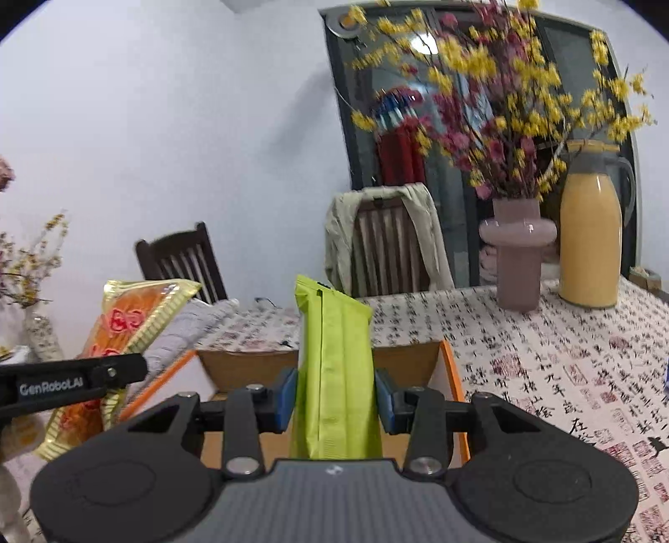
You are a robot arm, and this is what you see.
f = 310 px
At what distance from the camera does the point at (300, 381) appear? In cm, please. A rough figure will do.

13

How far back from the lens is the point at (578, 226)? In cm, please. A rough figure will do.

43

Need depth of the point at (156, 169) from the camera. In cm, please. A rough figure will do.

95

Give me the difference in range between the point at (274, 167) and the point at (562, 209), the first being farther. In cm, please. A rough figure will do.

129

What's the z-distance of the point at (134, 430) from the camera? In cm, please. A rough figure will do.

7

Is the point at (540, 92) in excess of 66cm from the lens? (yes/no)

no

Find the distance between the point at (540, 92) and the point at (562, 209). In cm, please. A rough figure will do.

25

